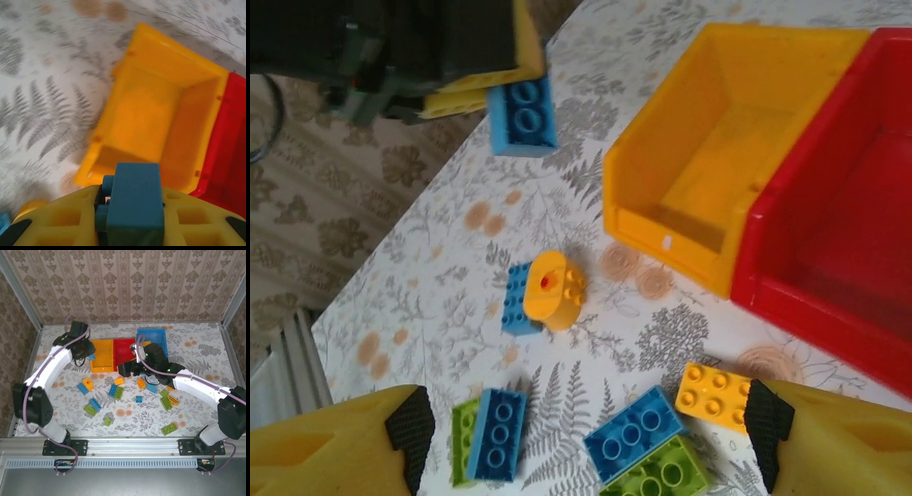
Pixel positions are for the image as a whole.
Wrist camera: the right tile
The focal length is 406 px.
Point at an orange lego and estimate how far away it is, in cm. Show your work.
Pixel: (716, 395)
Endpoints: (709, 422), (724, 371)
Span in the image = sqrt((724 - 709)**2 + (422 - 371)**2) = 53 px
Physical span ~ 3.1 cm
Distance = focal length * physical span / span in the image = 406 * 3.1 / 53 = 23.7 cm
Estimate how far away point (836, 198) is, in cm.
27.8
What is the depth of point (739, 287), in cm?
24.6
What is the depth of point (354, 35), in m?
0.134
